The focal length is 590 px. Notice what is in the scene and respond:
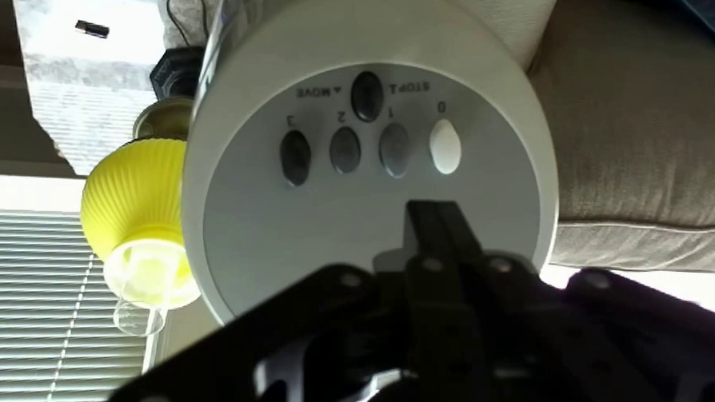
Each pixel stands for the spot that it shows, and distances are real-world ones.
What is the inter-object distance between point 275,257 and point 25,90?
55.26 inches

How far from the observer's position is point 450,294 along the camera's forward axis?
0.118 meters

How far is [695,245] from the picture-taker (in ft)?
3.022

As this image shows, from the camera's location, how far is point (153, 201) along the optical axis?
609 mm

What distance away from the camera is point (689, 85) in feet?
3.079

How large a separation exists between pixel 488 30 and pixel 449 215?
7.9 centimetres

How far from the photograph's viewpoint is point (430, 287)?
121mm

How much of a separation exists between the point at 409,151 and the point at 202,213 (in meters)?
0.076

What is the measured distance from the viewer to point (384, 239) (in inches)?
8.65

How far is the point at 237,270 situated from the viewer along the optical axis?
0.713 ft

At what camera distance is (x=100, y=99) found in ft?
3.124

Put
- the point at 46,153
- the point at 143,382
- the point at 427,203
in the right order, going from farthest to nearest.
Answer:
1. the point at 46,153
2. the point at 427,203
3. the point at 143,382

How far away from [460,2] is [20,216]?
3.636ft

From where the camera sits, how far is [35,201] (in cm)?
109.9

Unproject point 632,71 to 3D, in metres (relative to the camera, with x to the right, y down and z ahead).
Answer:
(0.423, -0.201, 0.928)

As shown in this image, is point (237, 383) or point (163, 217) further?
point (163, 217)

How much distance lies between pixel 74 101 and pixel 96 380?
0.450m

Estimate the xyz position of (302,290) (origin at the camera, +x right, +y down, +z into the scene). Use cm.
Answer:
(-1.1, 1.8, 11.6)

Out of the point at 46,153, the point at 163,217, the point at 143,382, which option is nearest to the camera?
the point at 143,382

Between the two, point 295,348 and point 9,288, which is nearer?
point 295,348

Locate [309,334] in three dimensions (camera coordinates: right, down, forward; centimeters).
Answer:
(-0.8, 2.4, 10.4)

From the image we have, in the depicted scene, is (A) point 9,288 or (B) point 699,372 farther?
(A) point 9,288

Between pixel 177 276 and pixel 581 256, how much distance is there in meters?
0.595
